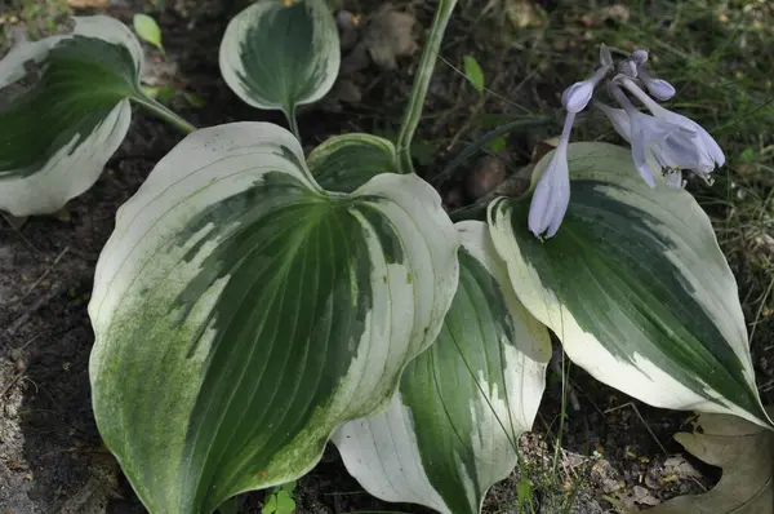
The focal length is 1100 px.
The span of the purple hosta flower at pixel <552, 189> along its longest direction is 54 mm.
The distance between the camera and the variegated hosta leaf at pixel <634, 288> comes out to 475 mm.
